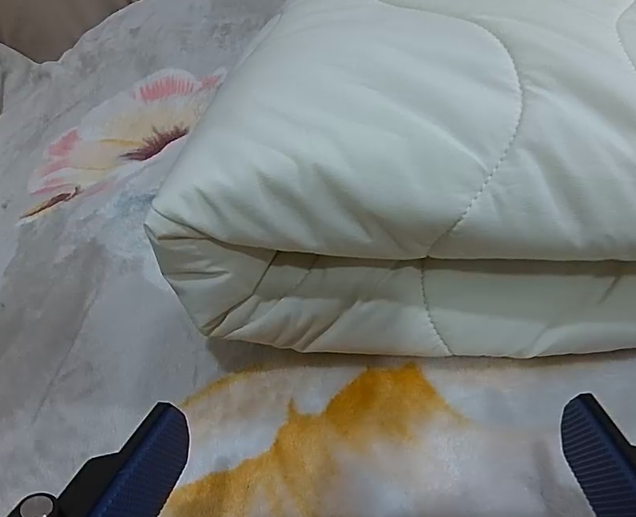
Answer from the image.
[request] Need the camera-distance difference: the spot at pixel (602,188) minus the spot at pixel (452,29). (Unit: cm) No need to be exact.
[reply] -3 centimetres
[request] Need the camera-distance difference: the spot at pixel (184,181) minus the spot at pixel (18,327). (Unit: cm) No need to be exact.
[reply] -9 centimetres
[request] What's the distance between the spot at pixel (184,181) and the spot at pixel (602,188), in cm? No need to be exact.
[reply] 11 centimetres
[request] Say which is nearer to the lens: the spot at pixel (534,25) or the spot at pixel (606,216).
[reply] The spot at pixel (606,216)
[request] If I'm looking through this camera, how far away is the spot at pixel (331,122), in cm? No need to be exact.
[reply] 13 centimetres
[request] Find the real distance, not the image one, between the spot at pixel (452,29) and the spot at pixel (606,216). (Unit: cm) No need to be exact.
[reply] 7 centimetres
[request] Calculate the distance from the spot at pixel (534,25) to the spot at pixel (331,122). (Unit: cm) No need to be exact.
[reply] 7 centimetres
